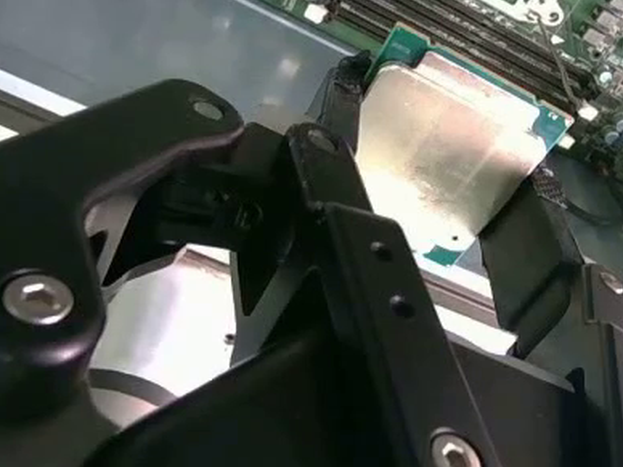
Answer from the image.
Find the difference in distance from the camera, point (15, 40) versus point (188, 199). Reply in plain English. Looks like 109 mm.
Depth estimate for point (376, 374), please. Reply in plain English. Roughly 71 mm from the viewpoint.
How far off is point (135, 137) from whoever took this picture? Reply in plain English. Point (135, 137) sits about 96 mm away.
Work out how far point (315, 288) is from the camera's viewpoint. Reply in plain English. The depth is 91 mm.
